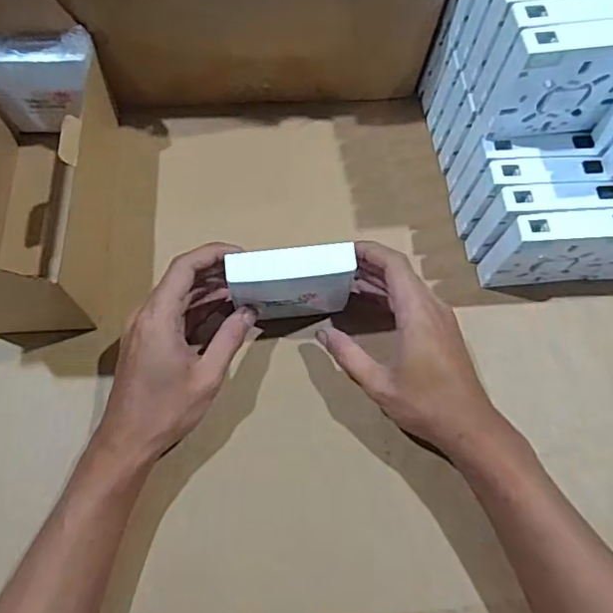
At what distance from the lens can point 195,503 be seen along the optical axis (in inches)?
16.33

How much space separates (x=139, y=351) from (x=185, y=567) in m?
0.15

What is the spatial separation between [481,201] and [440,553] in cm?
24.8

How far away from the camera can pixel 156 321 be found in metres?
0.37

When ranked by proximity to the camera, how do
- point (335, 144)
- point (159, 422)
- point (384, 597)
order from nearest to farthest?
point (159, 422) < point (384, 597) < point (335, 144)

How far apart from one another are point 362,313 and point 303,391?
7.8 centimetres

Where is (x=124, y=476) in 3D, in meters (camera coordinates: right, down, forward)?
(-0.114, 0.105, 0.364)

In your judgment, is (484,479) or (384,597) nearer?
(484,479)

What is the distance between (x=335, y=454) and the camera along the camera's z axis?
434 mm

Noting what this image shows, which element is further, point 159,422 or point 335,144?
point 335,144

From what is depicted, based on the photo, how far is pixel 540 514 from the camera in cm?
36.2

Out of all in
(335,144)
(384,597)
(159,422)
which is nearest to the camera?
(159,422)

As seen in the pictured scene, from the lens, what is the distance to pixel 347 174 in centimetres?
50.2

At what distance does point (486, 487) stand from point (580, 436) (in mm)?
119

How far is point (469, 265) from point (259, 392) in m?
0.20

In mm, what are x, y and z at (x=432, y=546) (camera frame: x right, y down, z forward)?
(83, 160, 415)

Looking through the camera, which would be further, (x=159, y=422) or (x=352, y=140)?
(x=352, y=140)

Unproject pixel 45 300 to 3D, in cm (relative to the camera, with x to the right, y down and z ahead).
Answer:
(-20.2, -0.5, 43.6)

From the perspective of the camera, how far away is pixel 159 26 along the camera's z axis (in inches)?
17.72

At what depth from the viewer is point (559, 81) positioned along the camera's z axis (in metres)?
0.37

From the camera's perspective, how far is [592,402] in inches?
18.13

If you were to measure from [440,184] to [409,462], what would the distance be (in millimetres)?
232

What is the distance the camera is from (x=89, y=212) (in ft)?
1.54
